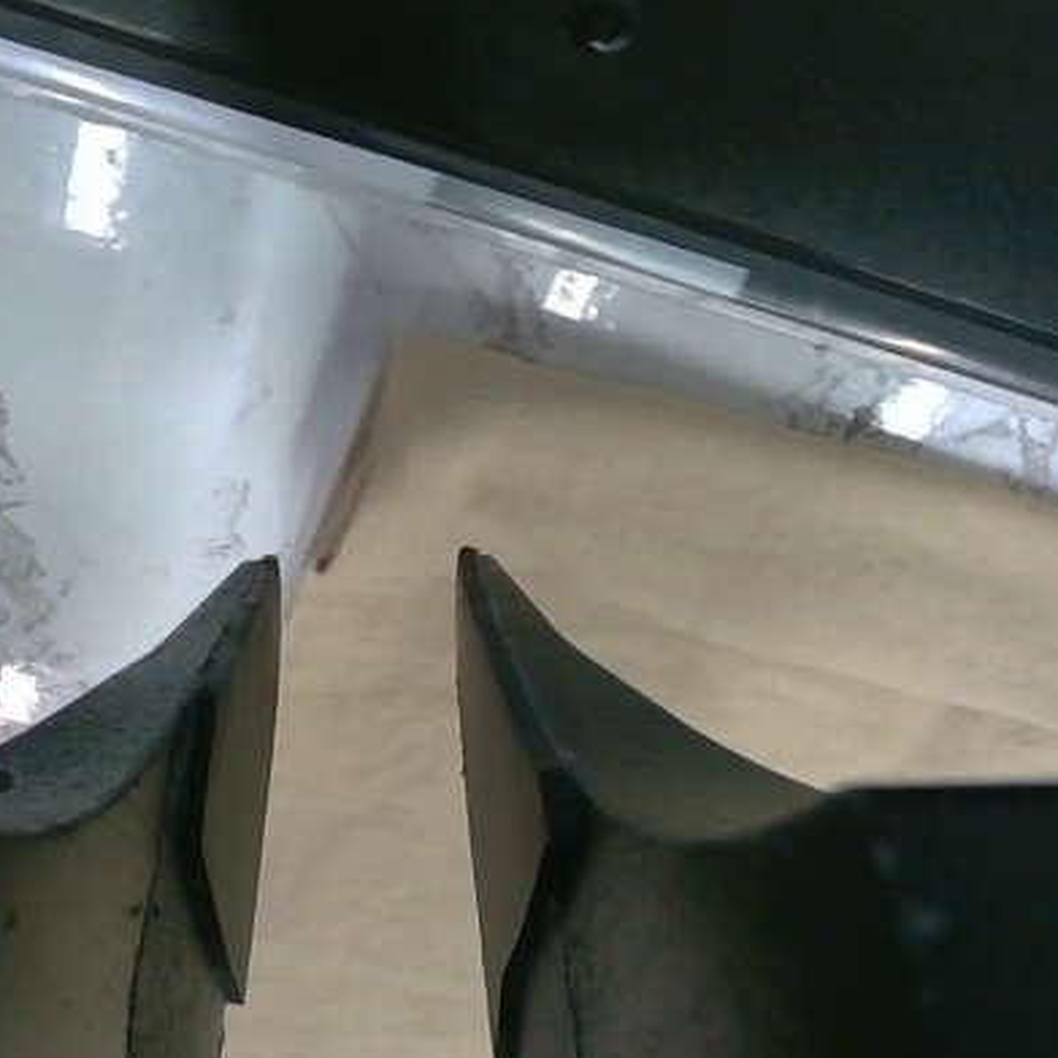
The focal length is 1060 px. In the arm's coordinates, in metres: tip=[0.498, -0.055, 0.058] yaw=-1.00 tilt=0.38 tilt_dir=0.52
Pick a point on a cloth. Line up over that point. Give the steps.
Cloth: at (851, 610)
Going straight down, the gripper lands at: (360, 437)
Offset right in the image ≈ 0.098 m
Offset up in the image ≈ -0.042 m
Image right, in the arm's axes = (cos(yaw), sin(yaw)) = (cos(-1.00), sin(-1.00)) = (0.540, -0.841)
Image up, in the arm's axes = (-sin(yaw), cos(yaw)) = (0.841, 0.540)
Move = offset right × image right + offset up × image up = 0.098 × (0.540, -0.841) + (-0.042) × (0.841, 0.540) = (0.018, -0.105) m
Goal = tip + move = (0.498, -0.055) + (0.018, -0.105) = (0.516, -0.160) m
Length of the move = √(0.018² + (-0.105)²) = 0.107 m
Lined up to begin with (within 0.02 m)? 0.107 ≥ 0.02, so no
